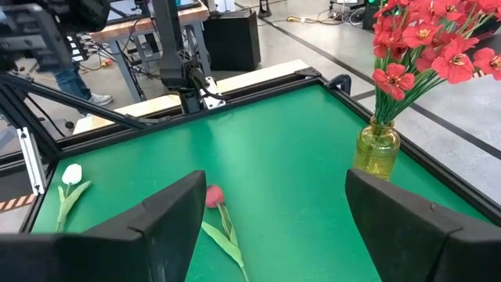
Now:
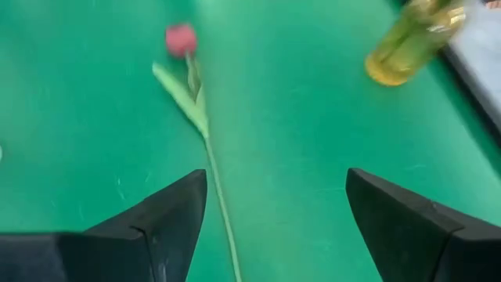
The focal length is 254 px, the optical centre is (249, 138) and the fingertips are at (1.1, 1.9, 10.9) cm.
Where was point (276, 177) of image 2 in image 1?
out of view
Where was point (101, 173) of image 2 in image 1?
out of view
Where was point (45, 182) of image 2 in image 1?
out of view
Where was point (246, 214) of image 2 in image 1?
out of view
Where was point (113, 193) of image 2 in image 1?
out of view
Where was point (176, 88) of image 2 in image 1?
[215, 231]
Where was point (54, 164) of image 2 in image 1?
out of view
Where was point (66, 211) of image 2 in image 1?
out of view
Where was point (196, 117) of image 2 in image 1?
[232, 252]
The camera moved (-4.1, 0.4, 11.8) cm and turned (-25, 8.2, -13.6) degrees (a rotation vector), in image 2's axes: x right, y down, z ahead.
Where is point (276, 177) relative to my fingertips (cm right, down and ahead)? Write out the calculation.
In image 1: out of view, so can't triangulate
Depth ≈ 27.9 cm
Right of the camera = (x - centre x) · depth / focal length = (276 - 249) · 27.9 / 254 = 3.0 cm
Down from the camera = (y - centre y) · depth / focal length = (177 - 138) · 27.9 / 254 = 4.3 cm
Offset = (right, down, depth) - fingertips = (3.0, 4.3, 27.9) - (1.1, 1.9, 10.9) = (1.9, 2.4, 17.0) cm
Is that point where the fingertips would close? no
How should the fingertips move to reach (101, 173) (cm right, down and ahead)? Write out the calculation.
In image 1: out of view, so can't triangulate
Depth ≈ 25.5 cm
Right of the camera ≈ -15.1 cm
Down from the camera ≈ 3.6 cm
Offset = (right, down, depth) - fingertips = (-15.1, 3.6, 25.5) - (1.1, 1.9, 10.9) = (-16.2, 1.7, 14.6) cm
Is that point where the fingertips would close? no
